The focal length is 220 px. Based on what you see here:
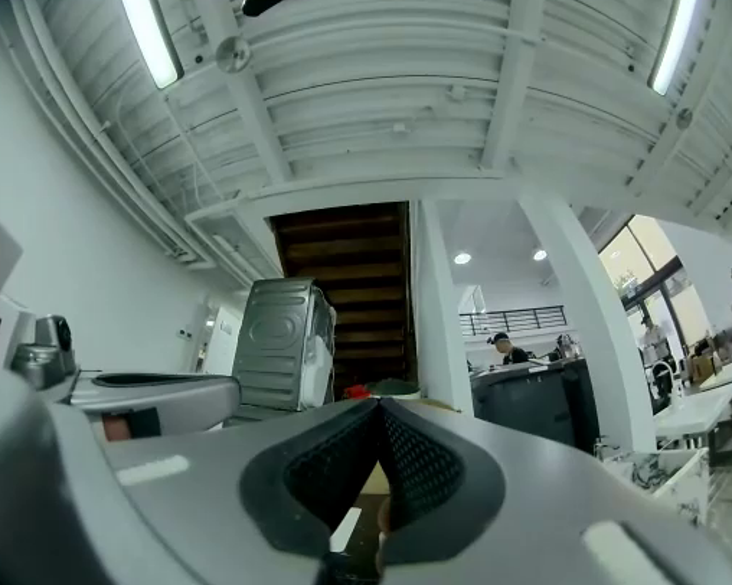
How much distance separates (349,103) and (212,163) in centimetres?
124.3

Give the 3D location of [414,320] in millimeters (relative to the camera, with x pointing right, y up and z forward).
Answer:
(601, -352, 2666)

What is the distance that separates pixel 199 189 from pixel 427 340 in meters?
2.50

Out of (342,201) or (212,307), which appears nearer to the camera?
(342,201)

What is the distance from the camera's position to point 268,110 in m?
1.21

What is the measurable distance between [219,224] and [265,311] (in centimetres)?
133.2

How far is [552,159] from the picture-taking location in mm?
1319

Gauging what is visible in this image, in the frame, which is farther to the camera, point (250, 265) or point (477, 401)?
point (250, 265)

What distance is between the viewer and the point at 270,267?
256.5 cm

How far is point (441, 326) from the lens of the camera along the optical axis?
1185mm

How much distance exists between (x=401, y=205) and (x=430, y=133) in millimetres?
630

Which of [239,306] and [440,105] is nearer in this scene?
[440,105]

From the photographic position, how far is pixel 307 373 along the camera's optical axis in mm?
1195

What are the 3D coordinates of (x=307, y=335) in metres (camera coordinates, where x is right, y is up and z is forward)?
(-0.352, -0.255, 1.288)

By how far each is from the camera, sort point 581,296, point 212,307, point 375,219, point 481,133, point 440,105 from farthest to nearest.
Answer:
1. point 212,307
2. point 375,219
3. point 481,133
4. point 440,105
5. point 581,296

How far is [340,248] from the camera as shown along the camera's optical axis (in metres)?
2.06

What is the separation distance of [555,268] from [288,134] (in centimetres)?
211.4

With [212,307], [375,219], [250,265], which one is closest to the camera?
[375,219]

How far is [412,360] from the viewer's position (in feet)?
8.60

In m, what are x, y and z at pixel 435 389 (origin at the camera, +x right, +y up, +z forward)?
(0.470, -0.667, 1.368)

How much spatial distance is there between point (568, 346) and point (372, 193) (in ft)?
6.73

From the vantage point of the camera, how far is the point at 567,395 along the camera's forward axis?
92.0cm

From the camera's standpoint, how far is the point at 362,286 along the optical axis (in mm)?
2334
